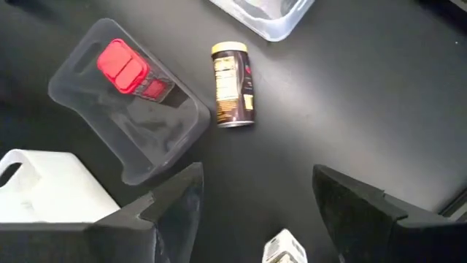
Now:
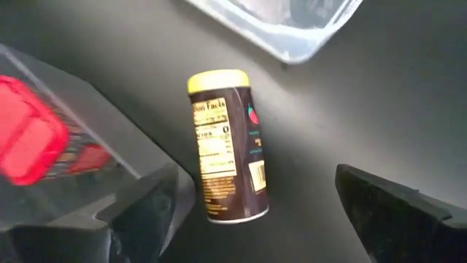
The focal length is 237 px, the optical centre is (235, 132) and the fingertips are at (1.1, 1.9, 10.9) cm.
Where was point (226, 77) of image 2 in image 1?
[234, 45]
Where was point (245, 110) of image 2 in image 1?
[243, 65]
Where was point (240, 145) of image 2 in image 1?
[239, 83]
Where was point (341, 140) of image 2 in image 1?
[302, 91]
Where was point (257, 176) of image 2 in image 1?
[248, 102]
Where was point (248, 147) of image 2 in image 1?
[243, 85]
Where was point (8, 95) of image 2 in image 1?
[119, 48]
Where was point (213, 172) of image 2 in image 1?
[223, 97]
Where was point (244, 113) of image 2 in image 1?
[243, 66]
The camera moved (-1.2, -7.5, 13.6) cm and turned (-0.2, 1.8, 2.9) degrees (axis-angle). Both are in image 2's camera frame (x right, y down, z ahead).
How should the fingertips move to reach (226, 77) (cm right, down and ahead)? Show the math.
Match in image 1: (234, 45)
Lens distortion: small
Without the rotation = (234, 45) rotated by (0.2, -1.8, -2.9) degrees = (222, 44)
Disparity in y = 44 − 77 = -33 px
Pixels from centre = 44 − 132 = -88 px
Depth = (focal length × move down − pixels from centre × move ahead) ÷ disparity = (237 × (-7.5) − (-88) × 13.6) ÷ (-33) = (-1777.5 − (-1196.8)) ÷ (-33) = -580.7 ÷ (-33) = 17.6 cm
Right of the camera = (x − centre x) × depth ÷ focal length = (226 − 235) × 17.6 ÷ 237 = -0.7 cm
Down from the camera = (y − centre y) × depth ÷ focal length = (77 − 132) × 17.6 ÷ 237 = -4.1 cm
Offset = (right, down, depth) − fingertips = (-0.7, -4.1, 17.6) − (1.1, 1.9, 10.9) = (-1.8, -6.0, 6.7) cm
Would the fingertips close on that exact spot? no
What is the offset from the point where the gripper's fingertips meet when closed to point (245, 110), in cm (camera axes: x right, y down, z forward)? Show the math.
Match in image 1: (243, 65)
Lens distortion: small
Without the rotation = (243, 65) rotated by (0.2, -1.8, -2.9) degrees = (232, 64)
Disparity in y = 64 − 110 = -46 px
Pixels from centre = 64 − 132 = -68 px
Depth = (focal length × move down − pixels from centre × move ahead) ÷ disparity = (237 × (-7.5) − (-68) × 13.6) ÷ (-46) = (-1777.5 − (-924.8)) ÷ (-46) = -852.7 ÷ (-46) = 18.5 cm
Right of the camera = (x − centre x) × depth ÷ focal length = (245 − 235) × 18.5 ÷ 237 = 0.8 cm
Down from the camera = (y − centre y) × depth ÷ focal length = (110 − 132) × 18.5 ÷ 237 = -1.7 cm
Offset = (right, down, depth) − fingertips = (0.8, -1.7, 18.5) − (1.1, 1.9, 10.9) = (-0.3, -3.6, 7.6) cm
Would the fingertips close on that exact spot? no
